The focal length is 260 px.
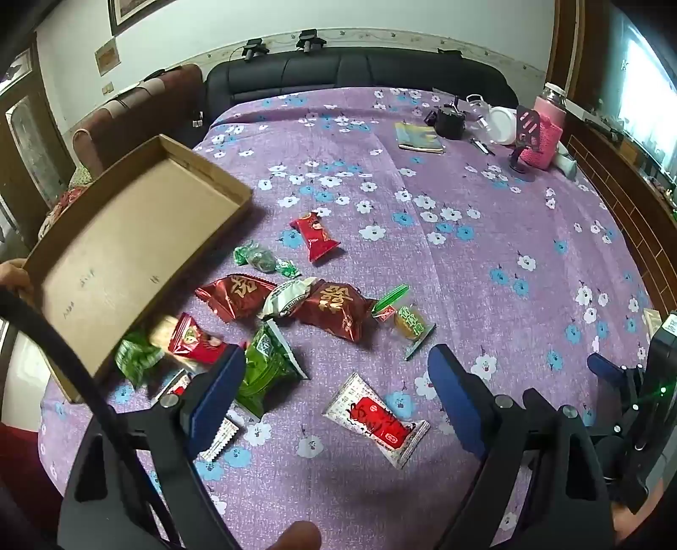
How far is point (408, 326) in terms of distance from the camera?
0.185 meters

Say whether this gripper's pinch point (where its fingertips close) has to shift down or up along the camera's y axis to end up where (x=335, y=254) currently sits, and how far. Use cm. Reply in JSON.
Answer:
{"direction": "up", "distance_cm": 5.9}

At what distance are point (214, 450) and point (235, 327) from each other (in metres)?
0.107

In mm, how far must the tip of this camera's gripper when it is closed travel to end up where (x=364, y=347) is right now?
75

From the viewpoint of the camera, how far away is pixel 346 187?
0.312 metres

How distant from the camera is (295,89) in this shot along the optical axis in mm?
1114

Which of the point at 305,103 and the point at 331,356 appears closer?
the point at 331,356

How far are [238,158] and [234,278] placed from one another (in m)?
0.284

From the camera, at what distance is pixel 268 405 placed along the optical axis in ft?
0.568

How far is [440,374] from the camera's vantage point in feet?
0.321

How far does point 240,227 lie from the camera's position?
0.285 meters

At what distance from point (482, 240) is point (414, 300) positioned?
123 millimetres

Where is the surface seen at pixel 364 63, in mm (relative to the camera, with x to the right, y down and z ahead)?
(146, -1116, 1002)

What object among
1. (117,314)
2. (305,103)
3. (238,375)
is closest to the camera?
(238,375)

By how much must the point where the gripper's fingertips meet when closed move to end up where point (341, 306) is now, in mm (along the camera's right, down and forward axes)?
(4, -15, 53)

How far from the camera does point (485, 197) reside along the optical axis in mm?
309

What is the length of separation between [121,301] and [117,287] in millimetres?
20

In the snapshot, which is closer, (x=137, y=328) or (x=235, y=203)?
(x=137, y=328)

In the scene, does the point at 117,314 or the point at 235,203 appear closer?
the point at 117,314

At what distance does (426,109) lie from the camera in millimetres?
462

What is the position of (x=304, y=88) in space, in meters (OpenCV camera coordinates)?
(-0.170, -1.015, 1.108)

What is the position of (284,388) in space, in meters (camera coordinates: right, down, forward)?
(-0.039, 0.082, 0.181)

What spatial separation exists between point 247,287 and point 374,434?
15.2cm

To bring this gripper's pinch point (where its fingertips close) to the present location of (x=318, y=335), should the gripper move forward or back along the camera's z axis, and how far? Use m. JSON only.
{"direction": "forward", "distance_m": 0.077}

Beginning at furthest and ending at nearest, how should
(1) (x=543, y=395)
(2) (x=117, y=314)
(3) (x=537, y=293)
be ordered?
1. (3) (x=537, y=293)
2. (2) (x=117, y=314)
3. (1) (x=543, y=395)

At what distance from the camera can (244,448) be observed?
5.96 inches

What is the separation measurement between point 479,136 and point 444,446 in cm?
54.5
